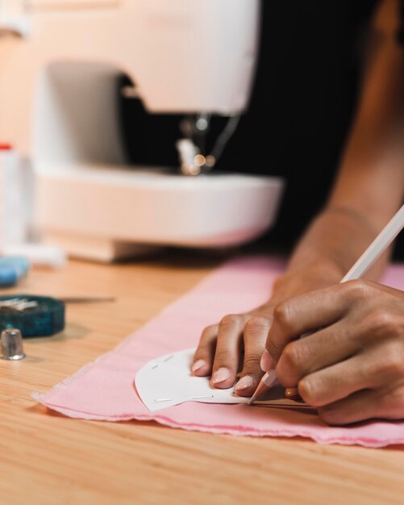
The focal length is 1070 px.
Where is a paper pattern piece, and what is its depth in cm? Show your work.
Position in the image: (177, 383)
Edge pixels: (136, 376), (247, 398)
Size in pixels = √((247 − 136)² + (398 − 376)²) = 113 px
True size ≈ 6.7 cm
Distance from the camera = focal length × true size / size in pixels = 1070 × 6.7 / 113 = 63.4 cm
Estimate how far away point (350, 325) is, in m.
0.564
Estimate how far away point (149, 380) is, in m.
0.636
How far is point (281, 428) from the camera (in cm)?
57.5
